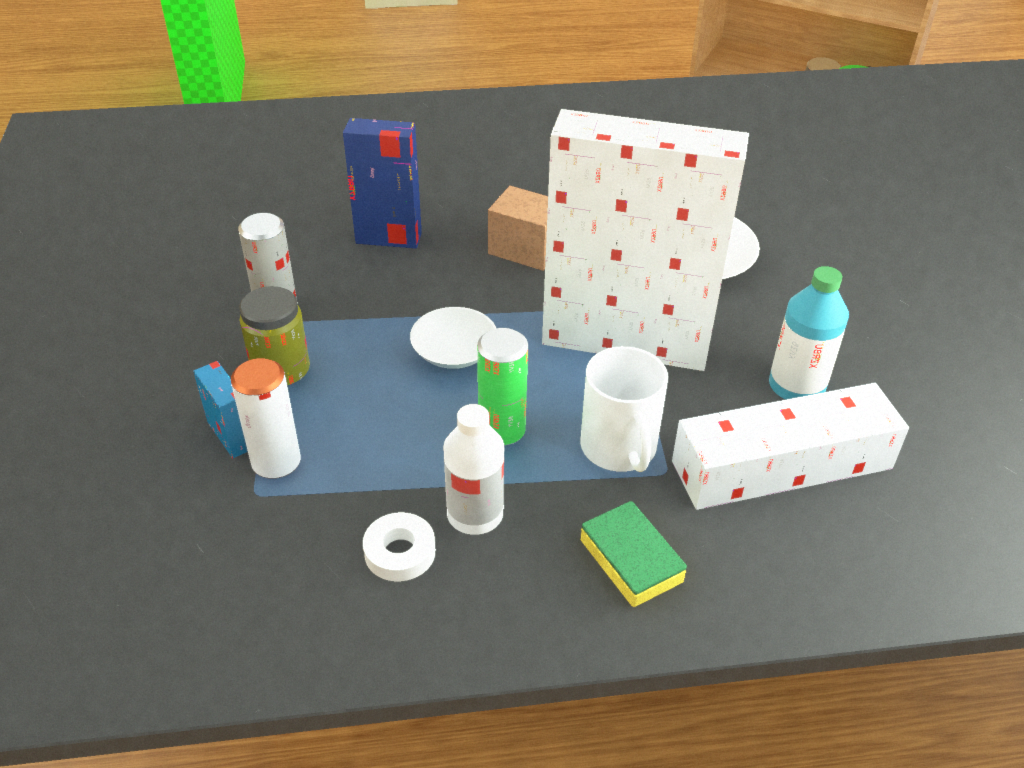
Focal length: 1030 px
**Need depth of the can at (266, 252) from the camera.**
The image puts the can at (266, 252) at a depth of 1220 mm.

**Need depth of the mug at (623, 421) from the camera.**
The image puts the mug at (623, 421) at a depth of 1073 mm.

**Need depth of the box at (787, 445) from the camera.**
The image puts the box at (787, 445) at a depth of 1068 mm.

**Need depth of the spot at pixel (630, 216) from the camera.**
The image puts the spot at pixel (630, 216) at a depth of 1117 mm.

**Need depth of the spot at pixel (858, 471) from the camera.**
The image puts the spot at pixel (858, 471) at a depth of 1120 mm.

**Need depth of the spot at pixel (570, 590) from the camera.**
The image puts the spot at pixel (570, 590) at a depth of 1016 mm.

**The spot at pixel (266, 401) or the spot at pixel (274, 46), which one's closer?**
Of the spot at pixel (274, 46) and the spot at pixel (266, 401), the one in front from the camera's view is the spot at pixel (266, 401).

